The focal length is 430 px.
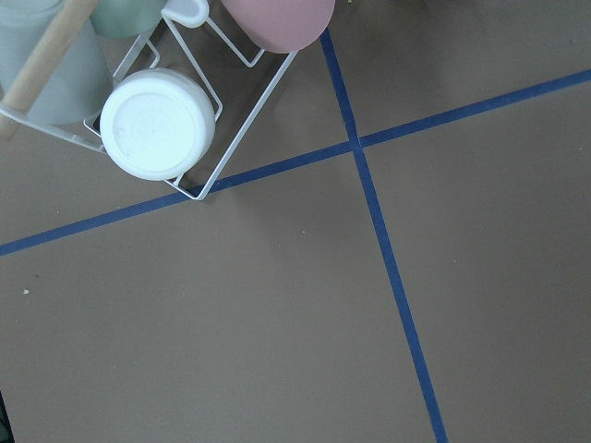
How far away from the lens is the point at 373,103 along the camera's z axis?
39.1 centimetres

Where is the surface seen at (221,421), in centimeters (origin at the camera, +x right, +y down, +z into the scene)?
(-7.0, 18.6, 40.5)

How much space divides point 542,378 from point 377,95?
29.4cm

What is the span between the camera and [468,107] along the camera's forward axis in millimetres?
384

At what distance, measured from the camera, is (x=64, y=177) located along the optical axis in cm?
41.4

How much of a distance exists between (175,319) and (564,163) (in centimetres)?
38.0

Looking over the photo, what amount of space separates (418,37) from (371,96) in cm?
6.7

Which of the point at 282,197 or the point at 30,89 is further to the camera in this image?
the point at 282,197

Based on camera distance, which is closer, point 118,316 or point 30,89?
point 30,89

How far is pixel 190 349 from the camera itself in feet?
1.334

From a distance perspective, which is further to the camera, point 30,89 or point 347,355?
point 347,355

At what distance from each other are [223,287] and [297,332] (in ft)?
0.268

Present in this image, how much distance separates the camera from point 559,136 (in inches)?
14.88

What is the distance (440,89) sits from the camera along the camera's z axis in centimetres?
38.6

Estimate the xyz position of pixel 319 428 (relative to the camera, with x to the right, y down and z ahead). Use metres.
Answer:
(0.022, 0.190, 0.397)

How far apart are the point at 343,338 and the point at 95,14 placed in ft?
1.070

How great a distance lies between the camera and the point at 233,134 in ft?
1.314

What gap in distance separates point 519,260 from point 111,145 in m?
0.342

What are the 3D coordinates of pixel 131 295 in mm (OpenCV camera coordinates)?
(-157, 69, 411)

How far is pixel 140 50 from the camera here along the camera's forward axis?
404 mm

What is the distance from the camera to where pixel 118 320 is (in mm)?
412
